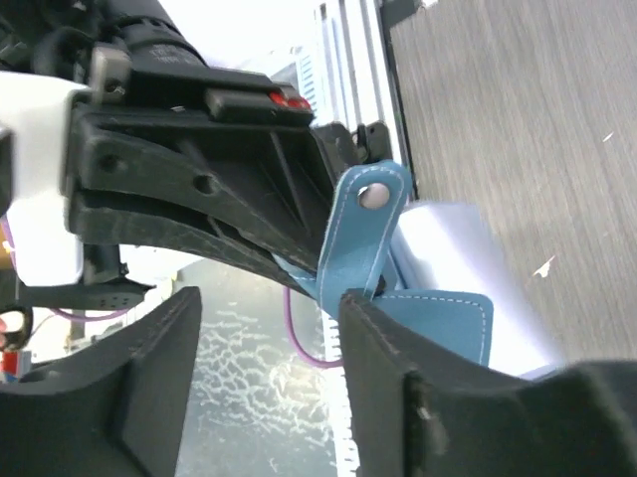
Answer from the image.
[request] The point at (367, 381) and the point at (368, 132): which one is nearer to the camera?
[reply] The point at (367, 381)
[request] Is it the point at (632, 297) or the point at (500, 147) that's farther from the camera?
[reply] The point at (500, 147)
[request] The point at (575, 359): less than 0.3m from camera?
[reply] Nope
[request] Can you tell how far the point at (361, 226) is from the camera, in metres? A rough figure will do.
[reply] 0.15m
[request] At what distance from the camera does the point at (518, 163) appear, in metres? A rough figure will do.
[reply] 0.42m
